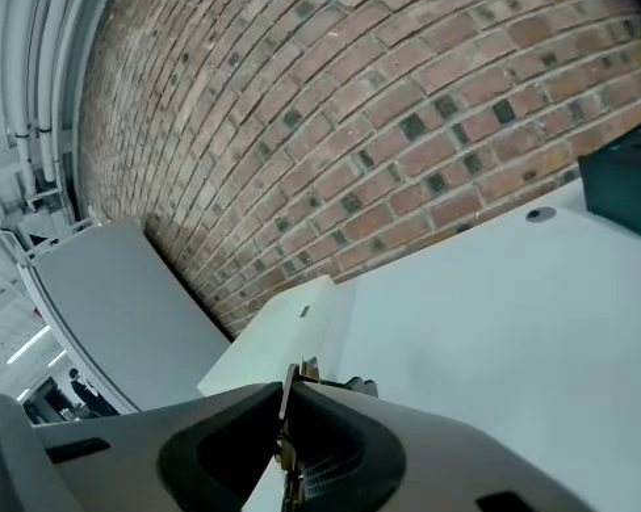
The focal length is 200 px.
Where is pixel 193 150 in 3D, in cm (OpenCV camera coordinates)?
(-38.7, -35.2, 52.6)

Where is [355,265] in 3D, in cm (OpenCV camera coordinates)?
(9.3, 2.5, 53.0)

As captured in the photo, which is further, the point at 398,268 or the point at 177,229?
the point at 177,229

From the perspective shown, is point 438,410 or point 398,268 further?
point 398,268

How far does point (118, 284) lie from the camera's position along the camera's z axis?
0.55m

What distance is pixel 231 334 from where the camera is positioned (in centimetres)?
93.3

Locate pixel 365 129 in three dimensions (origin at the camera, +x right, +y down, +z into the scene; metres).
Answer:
(0.098, -0.262, 0.386)

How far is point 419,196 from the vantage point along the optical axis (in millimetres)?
408

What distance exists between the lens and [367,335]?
30.1 centimetres

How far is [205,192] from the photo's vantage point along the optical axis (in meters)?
0.59

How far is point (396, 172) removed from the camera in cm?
40.5

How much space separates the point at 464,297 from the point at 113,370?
99.5cm

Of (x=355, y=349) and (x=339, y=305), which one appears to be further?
(x=339, y=305)

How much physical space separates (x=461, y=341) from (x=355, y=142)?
1.322ft

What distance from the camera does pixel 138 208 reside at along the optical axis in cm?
76.1

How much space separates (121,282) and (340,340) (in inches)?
34.03

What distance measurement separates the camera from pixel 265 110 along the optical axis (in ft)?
1.39

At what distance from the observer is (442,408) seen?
0.472 feet

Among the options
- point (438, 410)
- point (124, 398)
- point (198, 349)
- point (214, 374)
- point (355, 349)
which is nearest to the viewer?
point (438, 410)

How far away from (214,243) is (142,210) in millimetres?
530

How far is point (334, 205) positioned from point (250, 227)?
27.5cm

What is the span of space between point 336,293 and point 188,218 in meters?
0.63

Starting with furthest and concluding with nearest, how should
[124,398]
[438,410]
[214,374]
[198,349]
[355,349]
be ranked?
[198,349], [124,398], [214,374], [355,349], [438,410]
